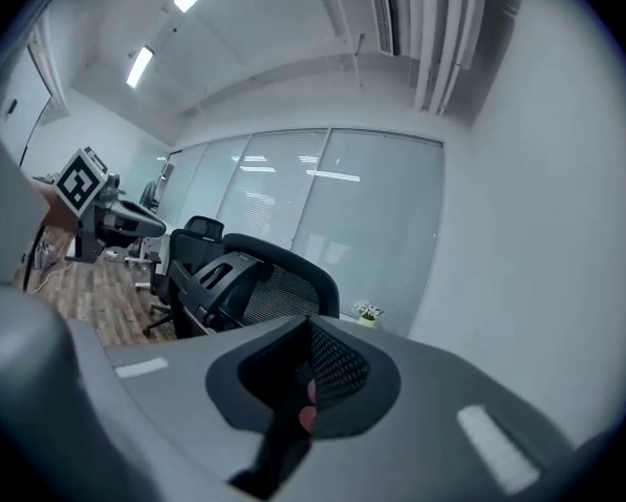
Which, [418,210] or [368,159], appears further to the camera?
[368,159]

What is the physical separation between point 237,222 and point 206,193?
0.81 meters

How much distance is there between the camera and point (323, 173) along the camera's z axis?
49.77 inches

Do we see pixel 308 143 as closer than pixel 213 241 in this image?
No

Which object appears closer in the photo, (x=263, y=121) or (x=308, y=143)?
(x=308, y=143)

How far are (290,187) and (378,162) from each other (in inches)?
30.49

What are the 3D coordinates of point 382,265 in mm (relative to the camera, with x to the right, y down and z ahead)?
(479, 102, 1055)

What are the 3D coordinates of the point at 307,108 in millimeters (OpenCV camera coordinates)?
(-53, -1575, 1387)

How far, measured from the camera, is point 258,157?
153.5 centimetres

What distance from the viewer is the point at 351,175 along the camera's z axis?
1182mm

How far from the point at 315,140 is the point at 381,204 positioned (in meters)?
0.90

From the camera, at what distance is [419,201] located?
3.265 feet

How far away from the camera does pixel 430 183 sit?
3.187 ft

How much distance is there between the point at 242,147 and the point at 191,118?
3009 mm

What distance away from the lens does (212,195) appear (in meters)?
1.71

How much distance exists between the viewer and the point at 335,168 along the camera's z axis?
1234 millimetres

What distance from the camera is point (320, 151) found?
129.1 cm

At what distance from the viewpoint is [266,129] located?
5.053ft

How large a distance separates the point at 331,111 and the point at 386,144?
700 millimetres

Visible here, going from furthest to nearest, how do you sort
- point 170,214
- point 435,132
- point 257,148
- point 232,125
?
1. point 170,214
2. point 232,125
3. point 257,148
4. point 435,132

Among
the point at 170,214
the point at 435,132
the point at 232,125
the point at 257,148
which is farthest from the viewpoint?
the point at 170,214

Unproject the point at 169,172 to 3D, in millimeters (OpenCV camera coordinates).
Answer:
(-2997, -1583, 2388)

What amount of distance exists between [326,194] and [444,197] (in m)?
0.90
